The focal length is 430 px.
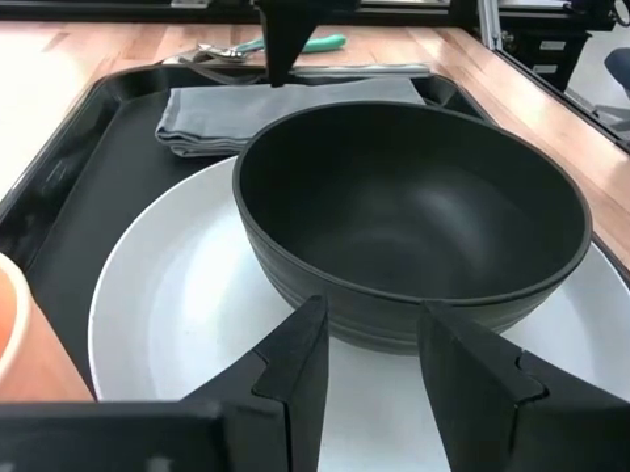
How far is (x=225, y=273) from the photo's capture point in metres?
0.245

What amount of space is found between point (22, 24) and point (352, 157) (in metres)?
0.607

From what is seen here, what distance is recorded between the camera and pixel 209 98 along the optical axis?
1.271 feet

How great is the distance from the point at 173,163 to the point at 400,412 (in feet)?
0.860

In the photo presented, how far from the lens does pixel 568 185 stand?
0.598 feet

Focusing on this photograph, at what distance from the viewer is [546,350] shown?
0.206m

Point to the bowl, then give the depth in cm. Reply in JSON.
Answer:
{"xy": [411, 215], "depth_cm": 24.4}

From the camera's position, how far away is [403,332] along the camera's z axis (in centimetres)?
14.4

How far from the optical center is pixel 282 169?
21.8cm

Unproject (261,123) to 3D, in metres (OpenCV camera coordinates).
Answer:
(-0.044, -0.095, 0.364)

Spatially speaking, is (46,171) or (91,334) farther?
(46,171)

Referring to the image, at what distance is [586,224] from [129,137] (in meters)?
0.352

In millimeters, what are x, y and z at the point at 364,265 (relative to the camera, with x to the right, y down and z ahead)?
(27, 16, 230)

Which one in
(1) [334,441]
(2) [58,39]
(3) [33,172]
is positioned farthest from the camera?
(2) [58,39]

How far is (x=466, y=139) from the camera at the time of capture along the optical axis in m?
0.228

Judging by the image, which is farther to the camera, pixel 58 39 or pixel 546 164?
pixel 58 39

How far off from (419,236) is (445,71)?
372 millimetres

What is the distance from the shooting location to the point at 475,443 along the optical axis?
70 mm
